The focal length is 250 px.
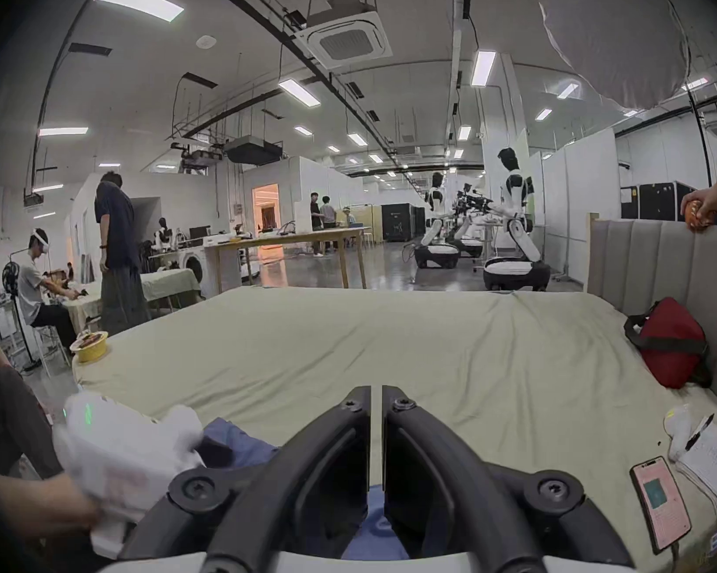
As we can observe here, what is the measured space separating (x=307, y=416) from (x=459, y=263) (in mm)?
4261

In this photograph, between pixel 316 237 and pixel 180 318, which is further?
pixel 316 237

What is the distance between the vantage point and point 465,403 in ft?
1.29

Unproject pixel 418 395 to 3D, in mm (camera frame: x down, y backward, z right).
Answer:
(209, -437, 111)

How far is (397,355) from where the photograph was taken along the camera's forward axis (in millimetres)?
592

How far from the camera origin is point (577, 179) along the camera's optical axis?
2000mm

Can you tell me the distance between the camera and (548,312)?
710mm

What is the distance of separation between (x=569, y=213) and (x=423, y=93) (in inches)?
242.89

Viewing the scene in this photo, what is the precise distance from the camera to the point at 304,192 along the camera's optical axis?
7100 millimetres

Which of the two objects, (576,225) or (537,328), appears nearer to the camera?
(537,328)

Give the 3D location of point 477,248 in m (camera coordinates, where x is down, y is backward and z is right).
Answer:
(-0.750, -4.439, 2.312)

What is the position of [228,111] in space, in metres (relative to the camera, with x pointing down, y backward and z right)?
(-3.798, -4.116, -2.923)

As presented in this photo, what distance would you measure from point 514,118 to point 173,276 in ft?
22.63

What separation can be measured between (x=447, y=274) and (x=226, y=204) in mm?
7189

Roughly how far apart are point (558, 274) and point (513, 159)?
5.597ft

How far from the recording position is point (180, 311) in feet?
3.69

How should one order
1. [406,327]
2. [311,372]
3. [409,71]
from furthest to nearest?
[409,71] > [406,327] > [311,372]

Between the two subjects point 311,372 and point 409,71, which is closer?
point 311,372

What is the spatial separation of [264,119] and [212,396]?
931.9cm

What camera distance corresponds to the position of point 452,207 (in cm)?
366.8

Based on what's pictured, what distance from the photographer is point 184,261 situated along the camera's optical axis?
2.69 meters

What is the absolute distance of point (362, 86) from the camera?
5.79 meters

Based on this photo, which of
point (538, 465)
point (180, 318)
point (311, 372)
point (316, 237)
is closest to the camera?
point (538, 465)
